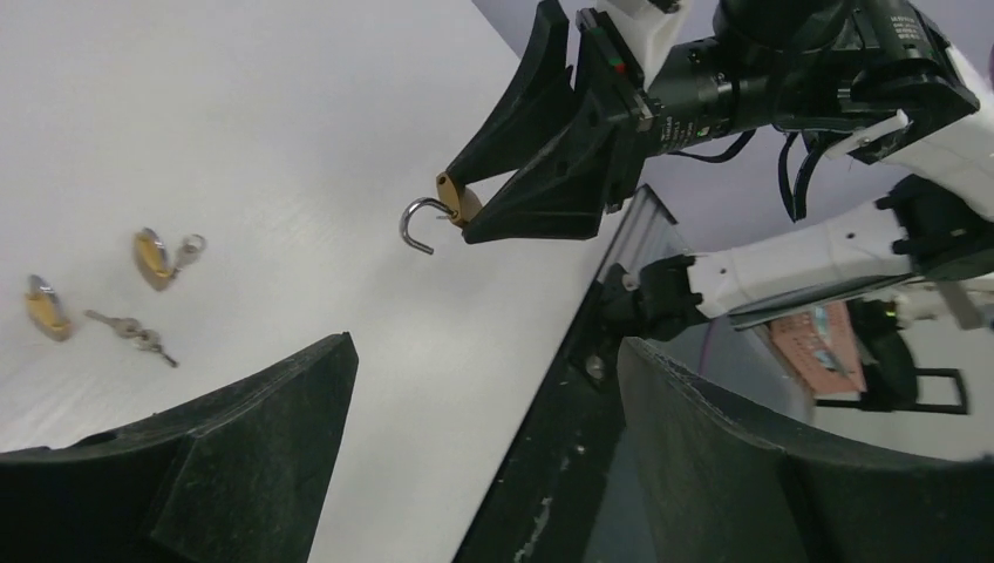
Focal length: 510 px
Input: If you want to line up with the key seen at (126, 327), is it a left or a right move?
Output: left
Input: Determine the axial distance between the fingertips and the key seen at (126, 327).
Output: 11.8 cm
